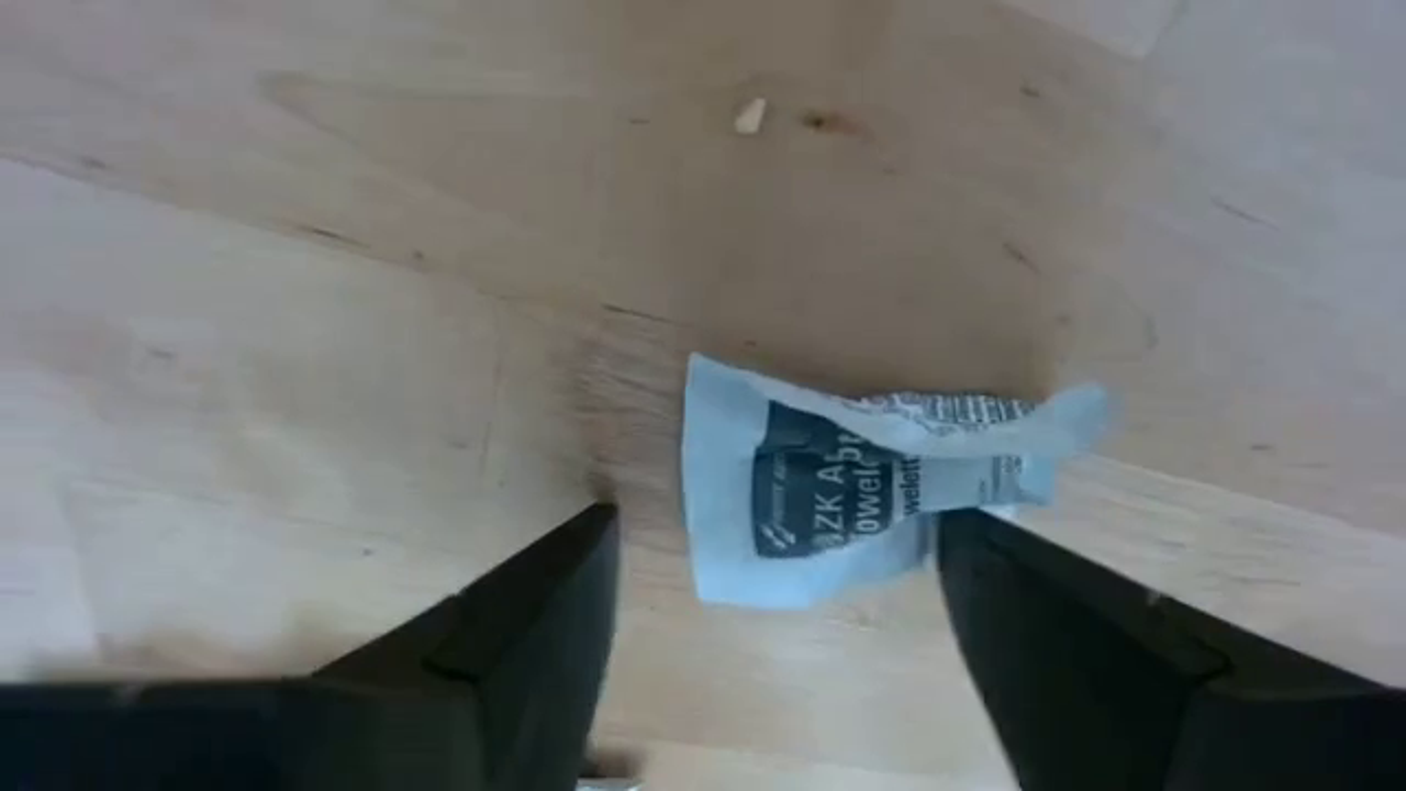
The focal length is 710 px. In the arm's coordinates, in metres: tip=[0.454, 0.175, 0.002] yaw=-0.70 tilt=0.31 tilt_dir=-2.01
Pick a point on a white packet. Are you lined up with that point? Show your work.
White packet: pixel (822, 473)
Spot straight below the gripper: (774, 526)
Gap right in the picture ≈ 0.004 m
Gap up in the picture ≈ 0.018 m
Picture right, in the arm's axes = (cos(yaw), sin(yaw)) = (cos(-0.70), sin(-0.70)) = (0.765, -0.644)
Picture up, in the arm's axes = (-sin(yaw), cos(yaw)) = (0.644, 0.765)
Move = gap right * picture right + gap up * picture up = 0.004 * (0.765, -0.644) + 0.018 * (0.644, 0.765) = (0.015, 0.011) m
Target = tip + move = (0.454, 0.175) + (0.015, 0.011) = (0.469, 0.186) m
Length of the move = sqrt(0.015^2 + 0.011^2) = 0.019 m
Lined up (within 0.02 m)? 0.019 < 0.02, so yes
